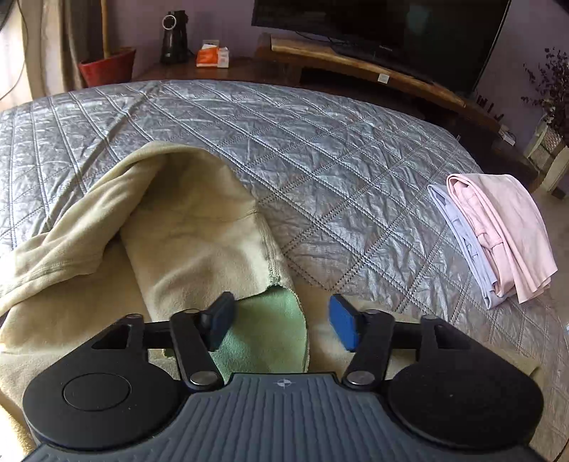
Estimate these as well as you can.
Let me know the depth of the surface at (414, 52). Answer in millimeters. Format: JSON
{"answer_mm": 821}
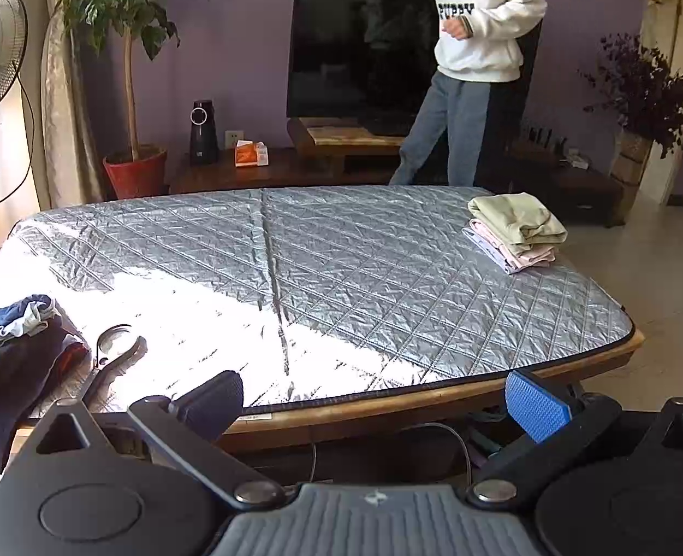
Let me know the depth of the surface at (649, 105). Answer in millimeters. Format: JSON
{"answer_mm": 1485}
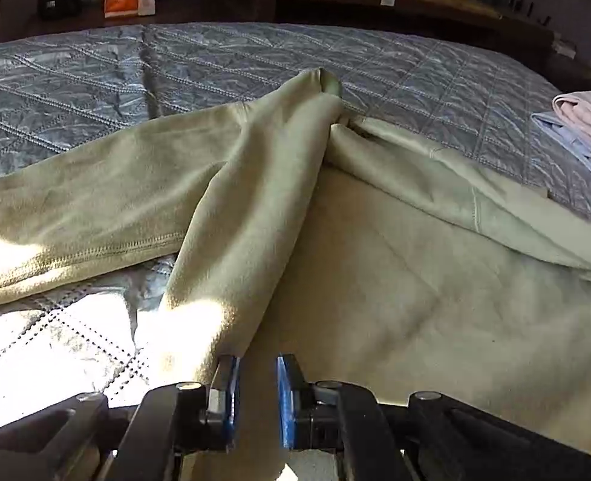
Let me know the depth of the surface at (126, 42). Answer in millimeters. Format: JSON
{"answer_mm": 447}
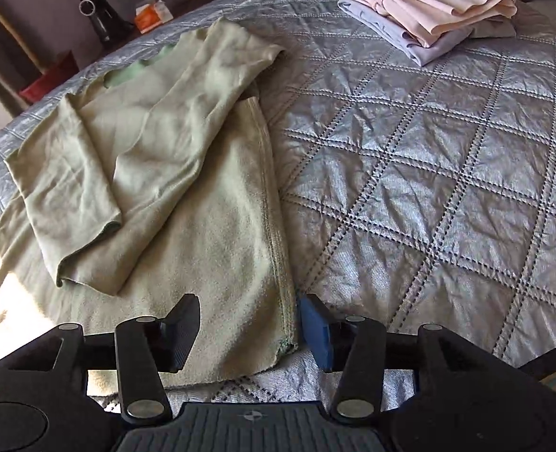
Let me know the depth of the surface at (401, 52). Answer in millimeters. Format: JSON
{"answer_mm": 273}
